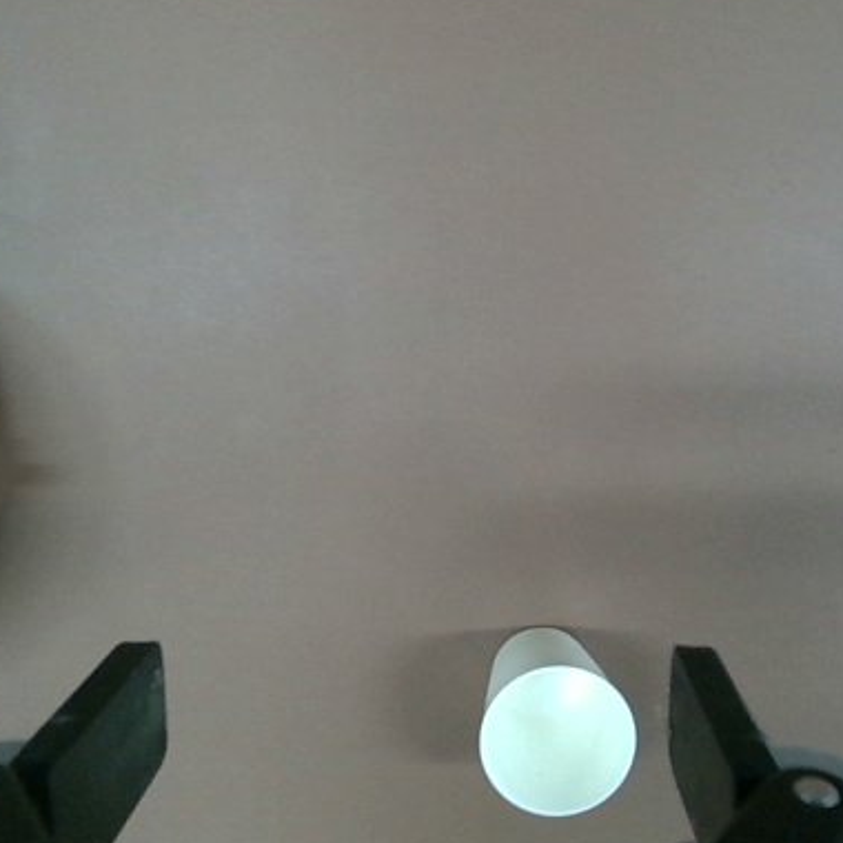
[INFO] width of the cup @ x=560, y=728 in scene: 7 centimetres
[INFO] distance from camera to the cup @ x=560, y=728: 41 centimetres
